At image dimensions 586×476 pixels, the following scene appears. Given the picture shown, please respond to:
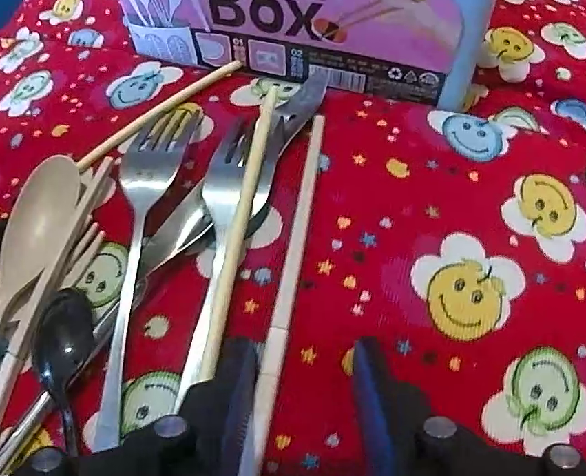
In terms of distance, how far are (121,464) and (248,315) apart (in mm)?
71

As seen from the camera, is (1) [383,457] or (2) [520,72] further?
(2) [520,72]

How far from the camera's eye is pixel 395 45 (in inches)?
6.24

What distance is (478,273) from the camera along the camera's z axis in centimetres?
13.3

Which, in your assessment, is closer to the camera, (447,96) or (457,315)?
(457,315)

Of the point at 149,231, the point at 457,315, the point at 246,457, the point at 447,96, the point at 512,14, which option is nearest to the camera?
the point at 246,457

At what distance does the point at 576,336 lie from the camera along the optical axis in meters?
0.12

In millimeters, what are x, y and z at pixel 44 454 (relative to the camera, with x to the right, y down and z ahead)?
(-49, 43, 65)

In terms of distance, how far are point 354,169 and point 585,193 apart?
9.9 centimetres

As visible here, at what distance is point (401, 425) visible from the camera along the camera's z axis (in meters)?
0.08

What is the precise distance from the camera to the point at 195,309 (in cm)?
13.6

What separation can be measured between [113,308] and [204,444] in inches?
2.92

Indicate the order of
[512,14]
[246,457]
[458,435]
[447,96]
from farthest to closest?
[512,14]
[447,96]
[246,457]
[458,435]

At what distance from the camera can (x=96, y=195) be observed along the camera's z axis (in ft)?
0.52

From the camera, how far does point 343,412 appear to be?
0.12 metres

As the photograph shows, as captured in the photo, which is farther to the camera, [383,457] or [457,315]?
[457,315]

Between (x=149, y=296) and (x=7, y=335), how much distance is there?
64mm

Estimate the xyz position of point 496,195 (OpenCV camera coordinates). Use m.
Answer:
(0.077, -0.016, 0.147)

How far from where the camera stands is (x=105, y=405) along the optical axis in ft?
0.39

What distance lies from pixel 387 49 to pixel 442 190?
0.210 feet

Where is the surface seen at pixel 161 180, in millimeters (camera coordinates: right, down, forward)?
(-46, -20, 143)

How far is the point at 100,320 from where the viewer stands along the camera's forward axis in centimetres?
13.1

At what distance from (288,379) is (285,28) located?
0.14 meters
